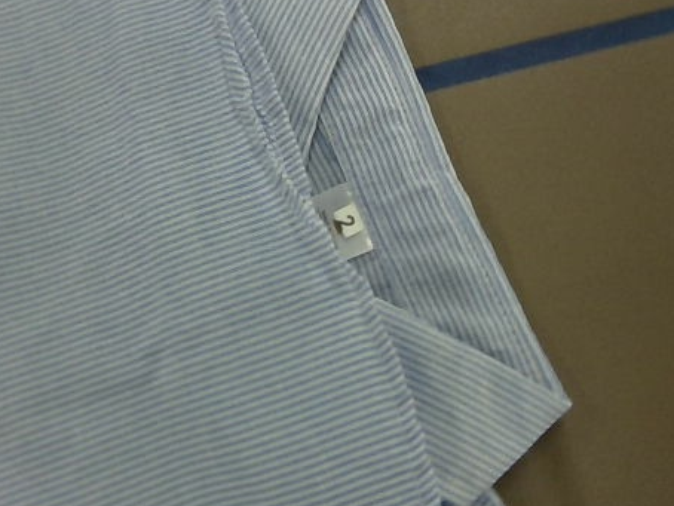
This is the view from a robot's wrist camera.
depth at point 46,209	23.9 centimetres
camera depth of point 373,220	22.7 centimetres
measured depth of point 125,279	23.2 centimetres
